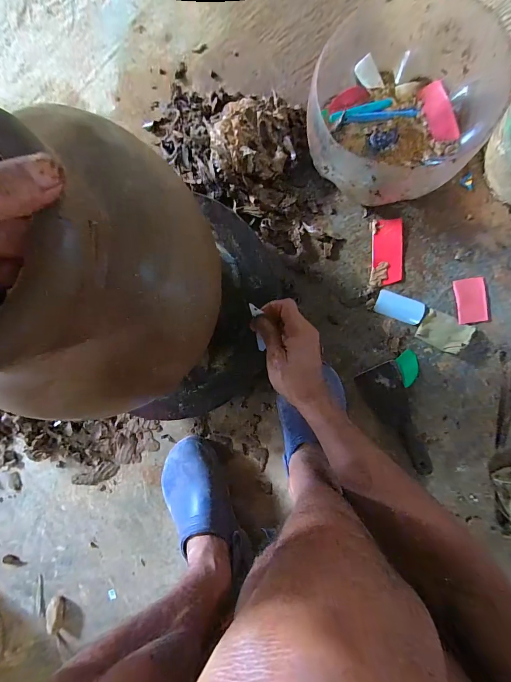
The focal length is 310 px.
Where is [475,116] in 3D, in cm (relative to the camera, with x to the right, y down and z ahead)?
(33.3, -33.9, 50.2)

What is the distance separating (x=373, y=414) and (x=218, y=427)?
267 millimetres

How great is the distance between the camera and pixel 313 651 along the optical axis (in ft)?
0.36

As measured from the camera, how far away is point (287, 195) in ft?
1.77

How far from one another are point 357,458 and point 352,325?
0.24 metres

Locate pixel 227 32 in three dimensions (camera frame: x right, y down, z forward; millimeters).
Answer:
(-50, -541, 567)

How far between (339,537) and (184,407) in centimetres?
32.4

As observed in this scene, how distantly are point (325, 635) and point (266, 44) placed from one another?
766 mm

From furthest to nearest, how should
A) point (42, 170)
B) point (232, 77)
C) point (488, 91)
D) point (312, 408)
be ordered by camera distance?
point (232, 77), point (488, 91), point (312, 408), point (42, 170)

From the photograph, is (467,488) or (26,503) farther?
(26,503)

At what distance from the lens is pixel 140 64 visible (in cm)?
57.6

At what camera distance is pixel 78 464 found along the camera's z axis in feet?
1.87

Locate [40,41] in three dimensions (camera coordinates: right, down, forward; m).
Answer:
(-0.402, -0.556, 0.585)

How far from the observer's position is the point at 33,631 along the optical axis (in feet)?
1.85

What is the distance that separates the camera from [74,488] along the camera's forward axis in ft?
1.88

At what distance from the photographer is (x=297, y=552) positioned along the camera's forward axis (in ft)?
0.58

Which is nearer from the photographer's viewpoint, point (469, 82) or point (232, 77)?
point (469, 82)

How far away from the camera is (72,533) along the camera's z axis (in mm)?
569

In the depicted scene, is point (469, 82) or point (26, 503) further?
point (26, 503)

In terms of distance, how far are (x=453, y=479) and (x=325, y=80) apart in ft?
2.21

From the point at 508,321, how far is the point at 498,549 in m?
0.37

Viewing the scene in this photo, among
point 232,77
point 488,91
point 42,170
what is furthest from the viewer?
point 232,77

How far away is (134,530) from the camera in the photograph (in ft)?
1.85
